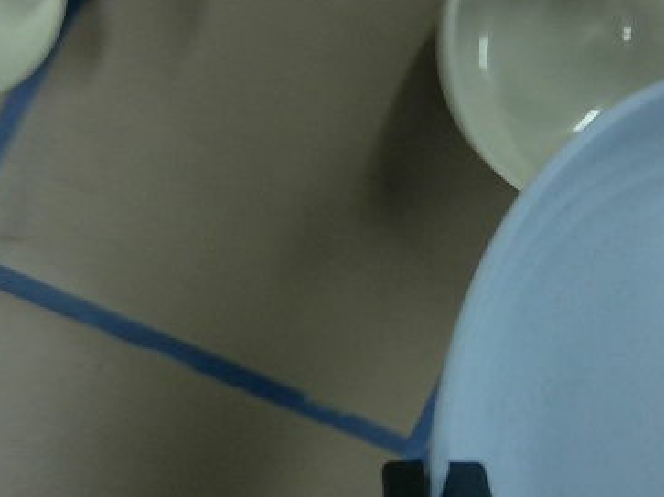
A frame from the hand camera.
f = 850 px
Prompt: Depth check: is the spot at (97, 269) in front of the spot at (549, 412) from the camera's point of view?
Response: no

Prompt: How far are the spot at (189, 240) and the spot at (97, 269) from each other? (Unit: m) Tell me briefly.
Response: Straight line: 0.038m.

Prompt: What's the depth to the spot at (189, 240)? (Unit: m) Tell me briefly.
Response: Looks like 0.358m.

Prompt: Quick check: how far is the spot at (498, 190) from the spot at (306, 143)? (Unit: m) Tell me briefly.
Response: Just about 0.093m.

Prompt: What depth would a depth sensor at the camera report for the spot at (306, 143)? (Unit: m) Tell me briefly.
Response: About 0.364m from the camera.

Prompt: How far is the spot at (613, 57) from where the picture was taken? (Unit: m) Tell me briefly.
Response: 0.380m.

